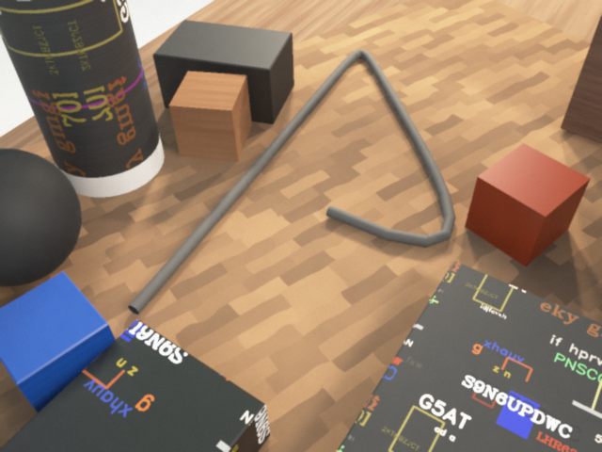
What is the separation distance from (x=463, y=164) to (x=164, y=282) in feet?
0.622

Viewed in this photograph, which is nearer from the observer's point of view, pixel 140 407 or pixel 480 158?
pixel 140 407

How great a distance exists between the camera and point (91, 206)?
334 mm

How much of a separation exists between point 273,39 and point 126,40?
0.115 m

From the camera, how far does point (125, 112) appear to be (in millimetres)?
311

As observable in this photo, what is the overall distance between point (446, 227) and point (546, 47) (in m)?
0.224

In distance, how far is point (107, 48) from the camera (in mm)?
284

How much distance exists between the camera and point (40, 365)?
21.8 centimetres

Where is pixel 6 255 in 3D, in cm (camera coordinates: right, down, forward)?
(-13.0, 1.3, 25.6)

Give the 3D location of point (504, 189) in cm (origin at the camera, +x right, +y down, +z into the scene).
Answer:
(9.9, -1.8, 28.3)

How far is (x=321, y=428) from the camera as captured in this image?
0.783 ft

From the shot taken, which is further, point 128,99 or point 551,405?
point 128,99

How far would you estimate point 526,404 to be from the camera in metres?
0.222

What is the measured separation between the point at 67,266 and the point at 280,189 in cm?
12.4

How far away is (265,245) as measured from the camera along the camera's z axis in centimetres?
31.0

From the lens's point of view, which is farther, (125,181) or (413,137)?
(413,137)

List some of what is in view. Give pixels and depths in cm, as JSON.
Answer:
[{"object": "box", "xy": [230, 57], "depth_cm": 36.5}]

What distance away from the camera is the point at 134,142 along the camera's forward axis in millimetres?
325
